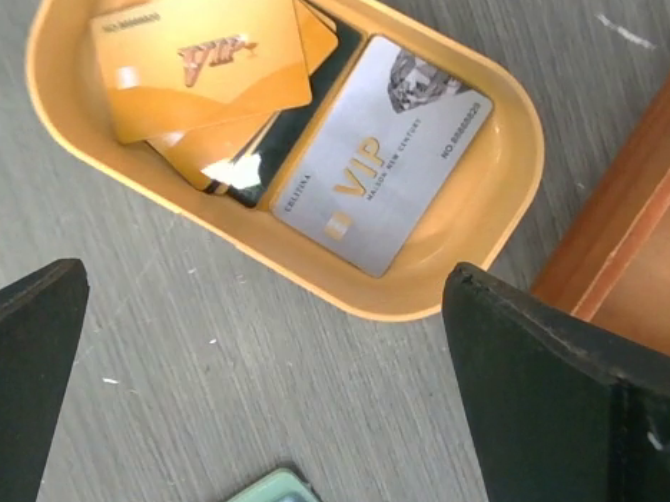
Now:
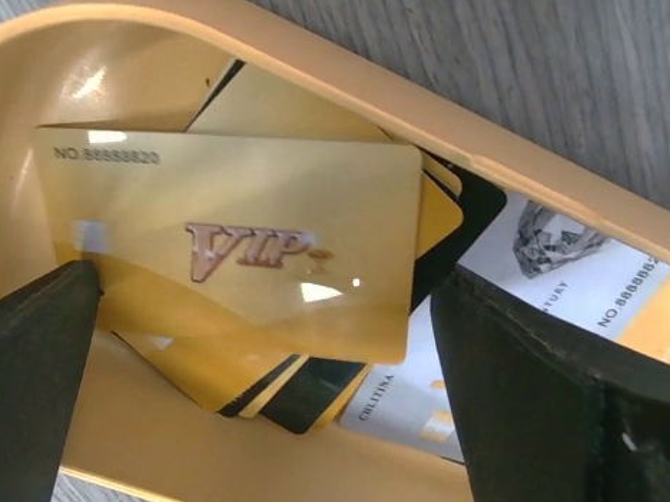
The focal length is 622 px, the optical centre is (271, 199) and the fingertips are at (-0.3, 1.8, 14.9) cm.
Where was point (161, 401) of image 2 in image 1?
[171, 178]
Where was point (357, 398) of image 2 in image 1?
[285, 191]
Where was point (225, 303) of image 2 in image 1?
[206, 95]
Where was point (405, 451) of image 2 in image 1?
[313, 243]
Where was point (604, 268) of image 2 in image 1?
[444, 111]
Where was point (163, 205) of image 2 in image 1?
[164, 43]
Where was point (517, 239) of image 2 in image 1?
[389, 83]
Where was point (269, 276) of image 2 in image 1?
[227, 69]
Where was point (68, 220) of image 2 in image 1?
[113, 71]
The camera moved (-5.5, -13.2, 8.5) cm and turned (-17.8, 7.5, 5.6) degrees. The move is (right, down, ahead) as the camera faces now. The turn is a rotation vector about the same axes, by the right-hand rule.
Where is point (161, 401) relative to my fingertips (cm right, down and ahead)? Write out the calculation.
In image 1: (171, 178)
Lens distortion: small
Without the rotation = (171, 178) rotated by (17.8, -7.5, -5.6) degrees = (64, -13)
Disparity in y = -13 - 401 = -414 px
Pixels from centre = -13 - 199 = -212 px
Depth = (focal length * move down - pixels from centre * move ahead) / disparity = (622 * (-13.2) - (-212) * 8.5) / (-414) = (-8210.4 - (-1802)) / (-414) = -6408.4 / (-414) = 15.5 cm
Right of the camera = (x - centre x) * depth / focal length = (161 - 271) * 15.5 / 622 = -2.7 cm
Down from the camera = (y - centre y) * depth / focal length = (401 - 199) * 15.5 / 622 = 5.0 cm
Offset = (right, down, depth) - fingertips = (-2.7, 5.0, 15.5) - (-0.3, 1.8, 14.9) = (-2.4, 3.2, 0.6) cm
Between the fingers? no
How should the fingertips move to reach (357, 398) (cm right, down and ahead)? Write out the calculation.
In image 1: (285, 191)
Lens distortion: small
Without the rotation = (285, 191) rotated by (17.8, -7.5, -5.6) degrees = (190, -7)
Disparity in y = -7 - 398 = -405 px
Pixels from centre = -7 - 199 = -206 px
Depth = (focal length * move down - pixels from centre * move ahead) / disparity = (622 * (-13.2) - (-206) * 8.5) / (-405) = (-8210.4 - (-1751)) / (-405) = -6459.4 / (-405) = 15.9 cm
Right of the camera = (x - centre x) * depth / focal length = (357 - 271) * 15.9 / 622 = 2.2 cm
Down from the camera = (y - centre y) * depth / focal length = (398 - 199) * 15.9 / 622 = 5.1 cm
Offset = (right, down, depth) - fingertips = (2.2, 5.1, 15.9) - (-0.3, 1.8, 14.9) = (2.5, 3.3, 1.0) cm
Between the fingers? no
